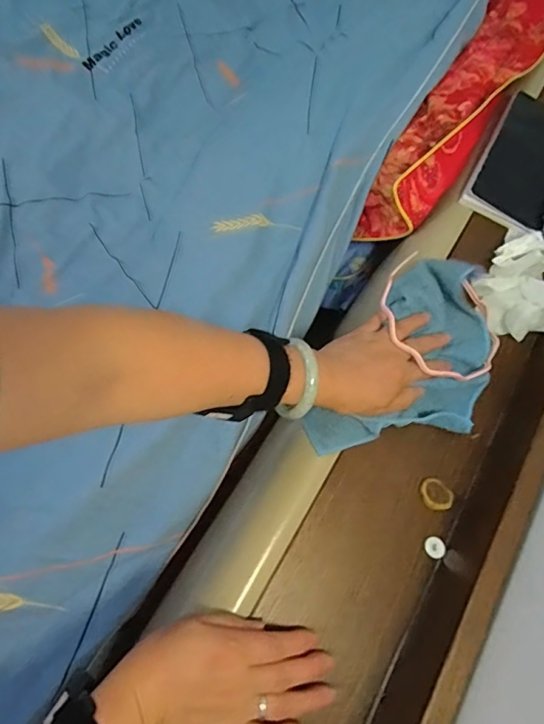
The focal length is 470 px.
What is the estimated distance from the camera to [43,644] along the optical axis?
54.5 centimetres

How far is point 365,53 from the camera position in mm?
718

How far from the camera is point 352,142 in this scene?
2.198ft

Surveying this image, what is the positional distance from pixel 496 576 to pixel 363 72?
26.41 inches

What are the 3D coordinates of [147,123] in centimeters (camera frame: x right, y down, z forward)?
(-24.4, -47.5, 84.5)

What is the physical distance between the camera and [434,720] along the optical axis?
1.271ft

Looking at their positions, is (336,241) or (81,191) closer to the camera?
(336,241)

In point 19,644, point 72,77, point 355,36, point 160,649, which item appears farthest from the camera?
point 72,77

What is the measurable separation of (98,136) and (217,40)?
376mm

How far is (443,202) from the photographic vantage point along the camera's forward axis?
0.585 meters

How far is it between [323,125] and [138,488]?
570 mm

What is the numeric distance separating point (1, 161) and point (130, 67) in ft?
1.132

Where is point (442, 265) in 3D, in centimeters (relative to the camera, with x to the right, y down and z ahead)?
(17.5, -10.8, 52.4)

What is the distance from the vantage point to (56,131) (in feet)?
2.624

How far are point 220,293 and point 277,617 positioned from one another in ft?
1.297

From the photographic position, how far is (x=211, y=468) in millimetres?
627

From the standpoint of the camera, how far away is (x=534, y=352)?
551mm

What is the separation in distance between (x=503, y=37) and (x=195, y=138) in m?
0.503

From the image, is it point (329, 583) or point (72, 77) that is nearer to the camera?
point (329, 583)

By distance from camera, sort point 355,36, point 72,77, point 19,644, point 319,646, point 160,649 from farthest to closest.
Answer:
point 72,77, point 355,36, point 19,644, point 319,646, point 160,649

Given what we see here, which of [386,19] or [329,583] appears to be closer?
[329,583]

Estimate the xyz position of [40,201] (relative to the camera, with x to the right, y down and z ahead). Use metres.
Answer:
(-0.408, -0.286, 0.746)

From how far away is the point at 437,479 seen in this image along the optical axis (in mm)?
489
